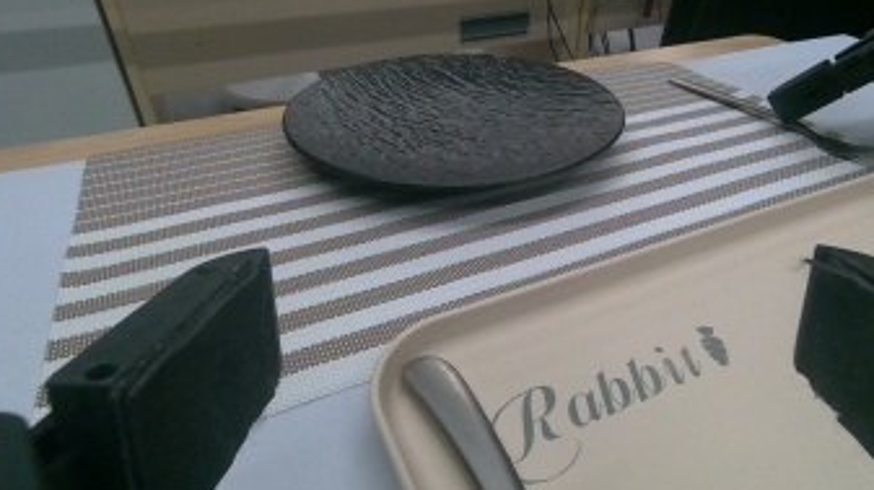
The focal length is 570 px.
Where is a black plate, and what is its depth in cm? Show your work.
Position in the image: (439, 123)
Edge pixels: (283, 121), (623, 121)
Size in pixels = 623 - 283 = 340 px
Real size: about 19.9 cm
Distance from the camera = focal length * real size / size in pixels = 570 * 19.9 / 340 = 33.4 cm
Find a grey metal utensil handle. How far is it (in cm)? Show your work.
Position in the image: (434, 382)
Edge pixels: (465, 463), (500, 441)
Size in pixels = sqrt((500 - 465)^2 + (463 - 441)^2) = 41 px
Real size: about 1.3 cm
Distance from the camera = focal length * real size / size in pixels = 570 * 1.3 / 41 = 18.1 cm
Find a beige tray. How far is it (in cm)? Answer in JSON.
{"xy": [719, 462], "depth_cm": 16.9}
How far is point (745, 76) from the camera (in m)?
0.467
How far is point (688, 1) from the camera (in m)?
1.422
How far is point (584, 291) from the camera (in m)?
0.231
